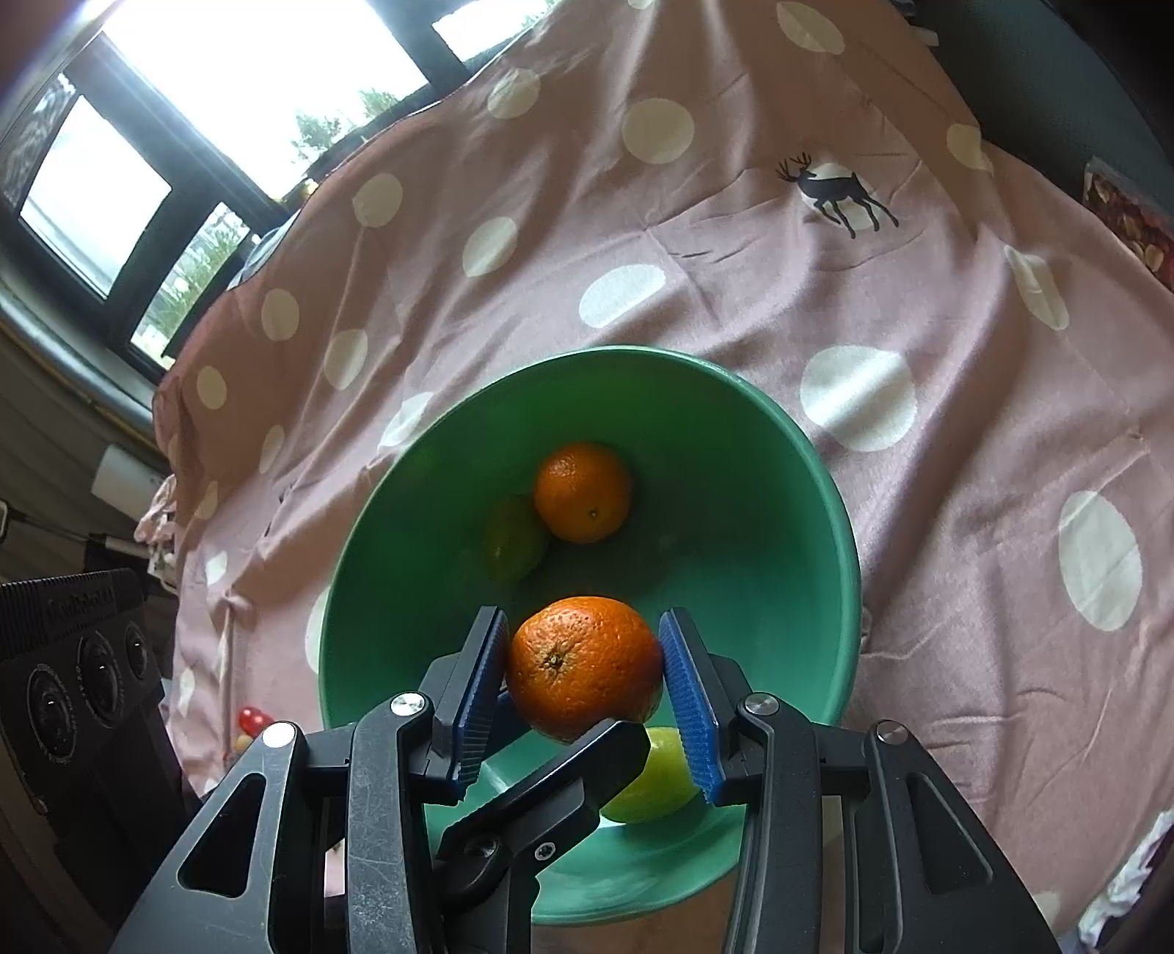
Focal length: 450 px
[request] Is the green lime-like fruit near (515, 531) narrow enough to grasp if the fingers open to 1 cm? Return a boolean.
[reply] False
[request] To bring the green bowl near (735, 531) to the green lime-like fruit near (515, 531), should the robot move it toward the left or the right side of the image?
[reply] Left.
